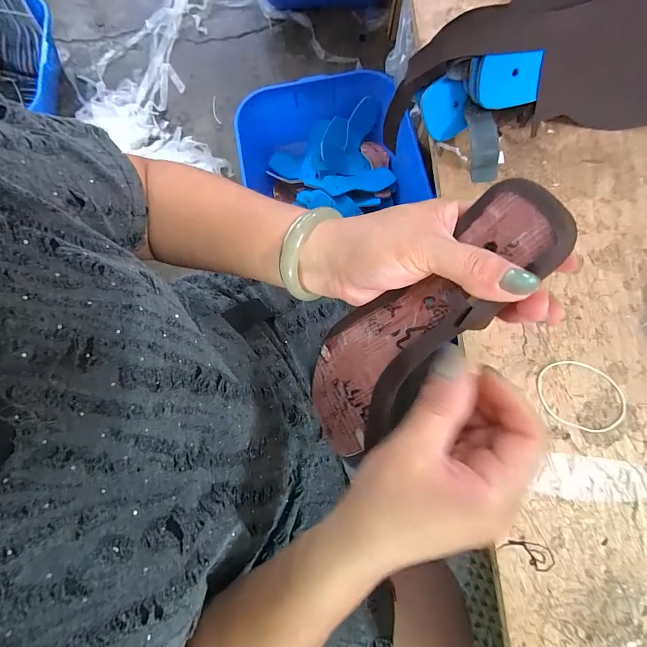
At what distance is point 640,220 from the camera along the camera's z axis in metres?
0.354

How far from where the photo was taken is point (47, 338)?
0.159m

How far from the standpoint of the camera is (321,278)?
23.7 cm

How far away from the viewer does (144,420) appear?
0.202 m

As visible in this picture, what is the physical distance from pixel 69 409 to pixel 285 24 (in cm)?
163.2

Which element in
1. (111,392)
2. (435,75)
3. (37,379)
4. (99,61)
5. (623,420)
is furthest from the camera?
(99,61)

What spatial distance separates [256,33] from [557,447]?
5.415 ft

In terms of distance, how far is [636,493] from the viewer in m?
0.299

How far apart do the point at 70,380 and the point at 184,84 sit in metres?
1.471

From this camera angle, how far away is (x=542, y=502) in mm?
299

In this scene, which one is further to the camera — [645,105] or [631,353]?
[645,105]

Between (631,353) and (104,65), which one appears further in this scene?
(104,65)

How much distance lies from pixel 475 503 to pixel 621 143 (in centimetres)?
43.7

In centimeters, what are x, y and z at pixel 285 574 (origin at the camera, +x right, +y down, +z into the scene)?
(-2.6, 16.8, 22.7)

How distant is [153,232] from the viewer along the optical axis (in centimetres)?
29.4

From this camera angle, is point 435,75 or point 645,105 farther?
point 645,105

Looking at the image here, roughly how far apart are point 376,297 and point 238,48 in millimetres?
1519

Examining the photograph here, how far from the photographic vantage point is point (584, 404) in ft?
1.033

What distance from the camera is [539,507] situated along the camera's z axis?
29.8cm

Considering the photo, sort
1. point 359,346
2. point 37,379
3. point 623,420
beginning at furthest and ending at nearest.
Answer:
1. point 623,420
2. point 359,346
3. point 37,379

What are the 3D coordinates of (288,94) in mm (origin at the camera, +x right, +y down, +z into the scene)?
(-108, -714, 1055)

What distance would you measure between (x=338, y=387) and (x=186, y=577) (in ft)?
0.481

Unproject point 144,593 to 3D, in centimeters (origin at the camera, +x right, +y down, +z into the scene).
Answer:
(-8.8, 13.3, 16.7)
